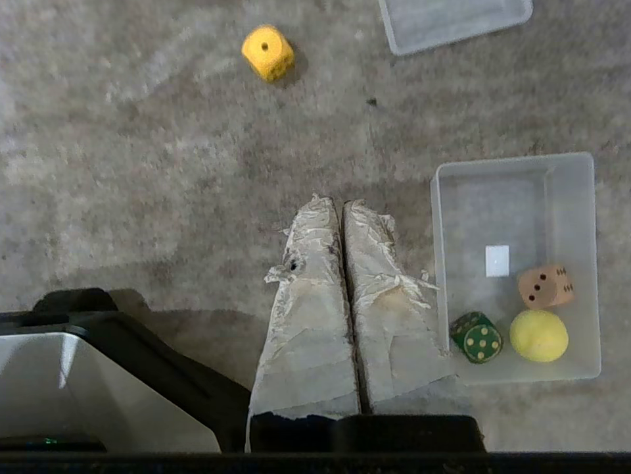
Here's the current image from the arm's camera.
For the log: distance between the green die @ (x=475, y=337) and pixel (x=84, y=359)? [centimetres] about 43.5 cm
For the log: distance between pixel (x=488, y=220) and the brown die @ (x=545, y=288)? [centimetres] about 11.1 cm
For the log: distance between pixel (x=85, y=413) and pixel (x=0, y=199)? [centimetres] about 42.3 cm
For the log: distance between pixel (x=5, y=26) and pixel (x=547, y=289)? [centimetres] about 81.8 cm
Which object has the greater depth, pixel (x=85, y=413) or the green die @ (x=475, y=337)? the green die @ (x=475, y=337)
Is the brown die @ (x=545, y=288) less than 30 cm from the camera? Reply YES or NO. NO
